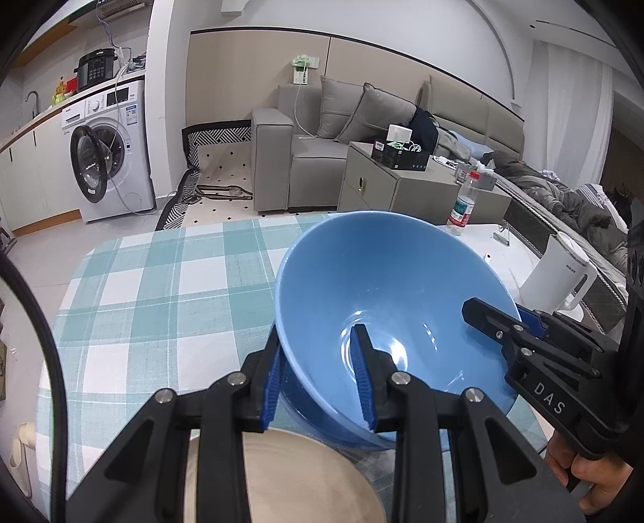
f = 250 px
Please tell me whether point (211, 380) or point (201, 165) is farther from the camera.
A: point (201, 165)
B: point (211, 380)

A

Depth of point (137, 120) from the viewer?
A: 0.477 m
B: 0.896 m

B

what depth is point (519, 159) at
A: 9.265 m
B: 18.726 m
C: 4.584 m
D: 2.268 m

D

how far apart point (519, 159) and point (282, 193)
A: 4.804 m
B: 3.226 m
C: 10.649 m
D: 7.152 m

B

Point (114, 300) from point (201, 165), distance?
A: 2.655 m
B: 1.182 m
C: 1.772 m
D: 0.789 m

C

Distance between point (211, 380) and point (480, 180) please
A: 5.009 m
B: 2.312 m
C: 1.067 m

C

From where this photo was taken, how far away is point (282, 193)?
A: 0.728 m
B: 1.293 m

B

